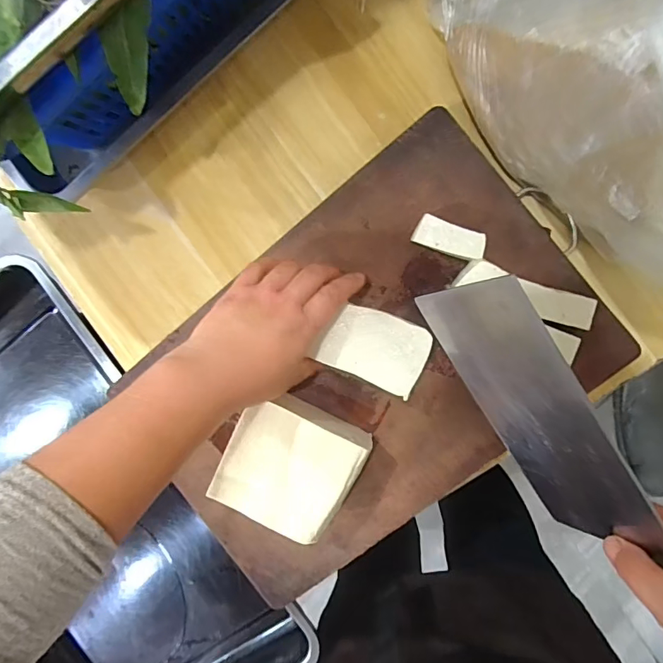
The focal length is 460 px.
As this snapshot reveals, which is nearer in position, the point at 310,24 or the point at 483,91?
the point at 483,91

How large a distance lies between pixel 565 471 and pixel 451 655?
0.944ft

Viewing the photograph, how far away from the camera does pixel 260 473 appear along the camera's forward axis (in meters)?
0.411

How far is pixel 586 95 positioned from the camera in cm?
31.1

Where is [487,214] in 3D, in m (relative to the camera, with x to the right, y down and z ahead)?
(0.145, -0.109, 0.423)

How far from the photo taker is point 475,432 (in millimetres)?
447

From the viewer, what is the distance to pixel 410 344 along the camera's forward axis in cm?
39.7

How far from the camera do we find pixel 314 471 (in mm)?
405

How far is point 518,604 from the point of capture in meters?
0.522

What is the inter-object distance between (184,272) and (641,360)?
485mm

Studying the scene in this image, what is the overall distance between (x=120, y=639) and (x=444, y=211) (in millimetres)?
702

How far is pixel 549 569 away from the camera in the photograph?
0.656m

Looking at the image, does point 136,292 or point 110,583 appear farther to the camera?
point 110,583

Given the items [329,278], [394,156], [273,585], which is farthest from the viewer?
[273,585]

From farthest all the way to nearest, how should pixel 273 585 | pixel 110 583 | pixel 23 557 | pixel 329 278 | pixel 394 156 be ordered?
pixel 110 583, pixel 273 585, pixel 394 156, pixel 329 278, pixel 23 557

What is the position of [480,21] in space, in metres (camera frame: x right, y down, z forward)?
(0.123, -0.254, 0.375)

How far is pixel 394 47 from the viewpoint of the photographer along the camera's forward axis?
0.449 metres

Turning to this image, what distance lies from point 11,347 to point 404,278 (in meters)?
0.542

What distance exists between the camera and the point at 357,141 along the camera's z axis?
1.525ft

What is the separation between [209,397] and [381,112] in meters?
0.331

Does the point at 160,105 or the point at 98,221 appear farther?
the point at 98,221

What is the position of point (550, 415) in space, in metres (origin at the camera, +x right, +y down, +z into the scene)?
(0.148, 0.056, 0.307)

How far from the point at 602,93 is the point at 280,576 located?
51.1 centimetres
